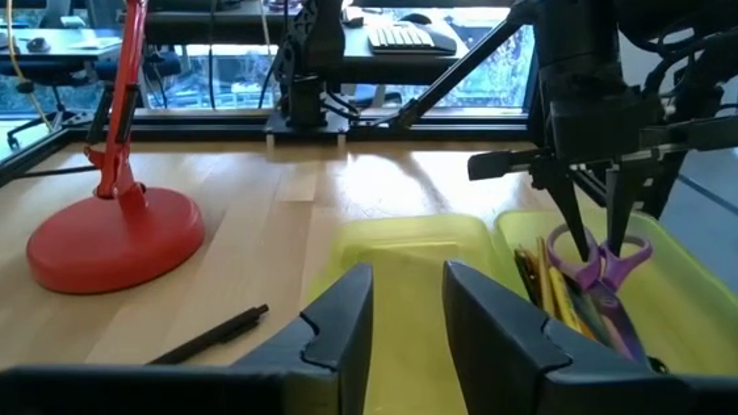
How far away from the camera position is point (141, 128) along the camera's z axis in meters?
0.638

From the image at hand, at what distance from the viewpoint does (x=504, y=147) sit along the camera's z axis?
659 mm

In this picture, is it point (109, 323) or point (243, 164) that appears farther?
point (243, 164)

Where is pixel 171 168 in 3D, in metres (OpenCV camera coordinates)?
(-0.265, -0.052, 0.558)

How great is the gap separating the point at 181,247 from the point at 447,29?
38.28 inches

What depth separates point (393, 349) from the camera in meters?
0.301

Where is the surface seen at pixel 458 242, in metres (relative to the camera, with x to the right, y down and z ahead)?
(0.088, 0.034, 0.423)

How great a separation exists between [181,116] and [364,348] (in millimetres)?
700

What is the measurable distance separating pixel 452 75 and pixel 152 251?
1.529 feet

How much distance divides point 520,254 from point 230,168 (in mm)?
380

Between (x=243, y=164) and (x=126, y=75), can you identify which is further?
(x=243, y=164)

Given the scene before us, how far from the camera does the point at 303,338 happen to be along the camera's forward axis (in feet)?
0.215

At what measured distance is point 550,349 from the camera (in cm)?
6.3

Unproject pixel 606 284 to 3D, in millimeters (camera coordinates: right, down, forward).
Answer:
(181, 59, 329)

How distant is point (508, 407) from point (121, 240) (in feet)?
1.240

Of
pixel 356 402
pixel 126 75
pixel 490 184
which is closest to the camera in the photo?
pixel 356 402

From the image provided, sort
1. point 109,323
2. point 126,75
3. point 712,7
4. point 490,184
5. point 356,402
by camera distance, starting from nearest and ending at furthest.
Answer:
point 356,402 < point 712,7 < point 109,323 < point 126,75 < point 490,184

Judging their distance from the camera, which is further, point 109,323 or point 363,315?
point 109,323

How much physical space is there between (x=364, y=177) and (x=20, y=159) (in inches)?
17.63

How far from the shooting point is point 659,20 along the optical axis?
278 millimetres

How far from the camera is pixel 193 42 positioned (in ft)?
3.091

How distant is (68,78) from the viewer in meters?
2.455

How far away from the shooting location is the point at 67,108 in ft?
9.022
